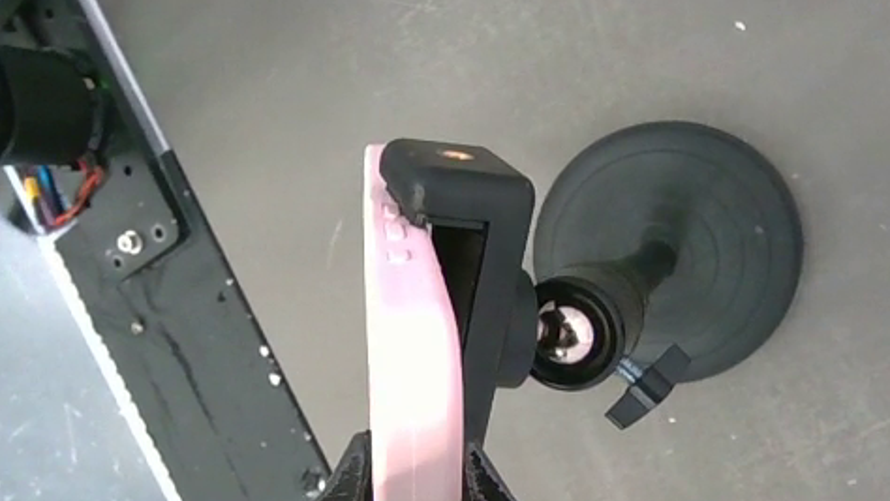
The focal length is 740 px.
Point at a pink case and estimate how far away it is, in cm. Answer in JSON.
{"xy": [415, 378], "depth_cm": 9.5}
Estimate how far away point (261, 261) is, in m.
0.410
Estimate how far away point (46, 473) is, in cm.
52.6
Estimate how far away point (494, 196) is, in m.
0.139
